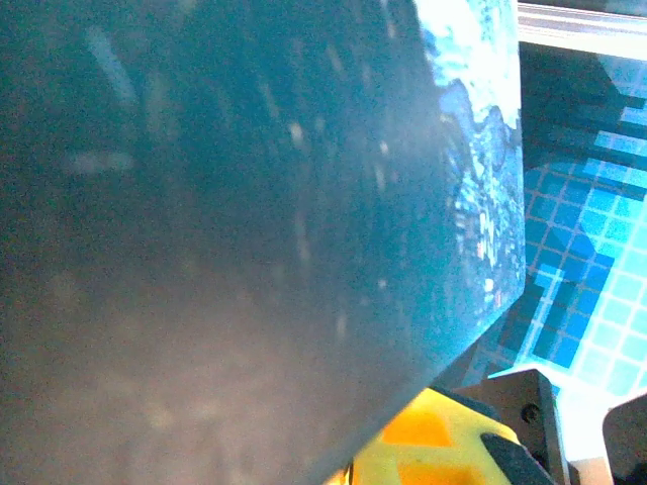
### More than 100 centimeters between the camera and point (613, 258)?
No.

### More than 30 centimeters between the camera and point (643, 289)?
Yes.

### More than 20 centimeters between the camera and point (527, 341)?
Yes.

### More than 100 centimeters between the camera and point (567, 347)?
No.

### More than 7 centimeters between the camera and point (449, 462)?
No.

